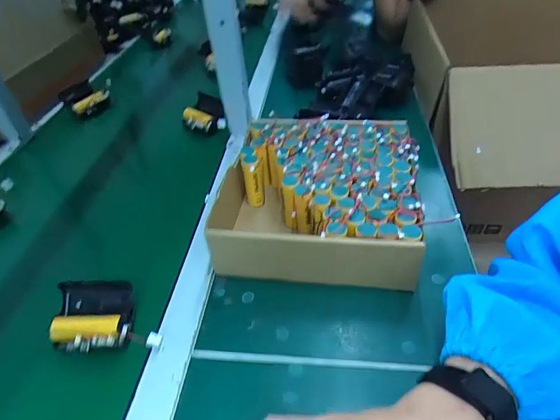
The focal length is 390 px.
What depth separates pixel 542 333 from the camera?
0.260 meters

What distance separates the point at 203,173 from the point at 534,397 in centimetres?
63.4

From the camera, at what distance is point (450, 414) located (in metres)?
0.242

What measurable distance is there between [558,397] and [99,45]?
1.235 metres

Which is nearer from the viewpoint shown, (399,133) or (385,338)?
(385,338)

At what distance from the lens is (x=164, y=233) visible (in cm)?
84.7

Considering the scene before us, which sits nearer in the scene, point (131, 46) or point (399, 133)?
point (399, 133)

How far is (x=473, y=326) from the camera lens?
0.282m

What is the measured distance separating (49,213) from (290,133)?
22.18 inches

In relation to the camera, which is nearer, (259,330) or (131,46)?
(259,330)

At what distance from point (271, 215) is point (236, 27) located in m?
0.299

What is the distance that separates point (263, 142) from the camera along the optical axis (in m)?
0.533

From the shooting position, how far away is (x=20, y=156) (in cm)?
75.2

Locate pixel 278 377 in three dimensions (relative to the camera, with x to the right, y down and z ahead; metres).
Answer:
(-0.002, 0.158, 0.368)

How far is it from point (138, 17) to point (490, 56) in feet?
3.576

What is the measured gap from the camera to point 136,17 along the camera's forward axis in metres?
1.273

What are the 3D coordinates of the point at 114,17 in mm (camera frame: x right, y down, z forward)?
(-514, -599, 1213)

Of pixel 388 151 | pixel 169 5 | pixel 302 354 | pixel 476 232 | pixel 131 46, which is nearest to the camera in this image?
pixel 302 354

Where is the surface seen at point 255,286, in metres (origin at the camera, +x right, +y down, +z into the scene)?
(-0.028, 0.087, 0.443)

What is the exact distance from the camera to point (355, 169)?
1.544 ft

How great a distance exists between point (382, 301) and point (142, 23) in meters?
1.246

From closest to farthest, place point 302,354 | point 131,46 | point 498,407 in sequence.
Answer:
point 498,407, point 302,354, point 131,46

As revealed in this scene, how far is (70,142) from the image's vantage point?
85.2 centimetres
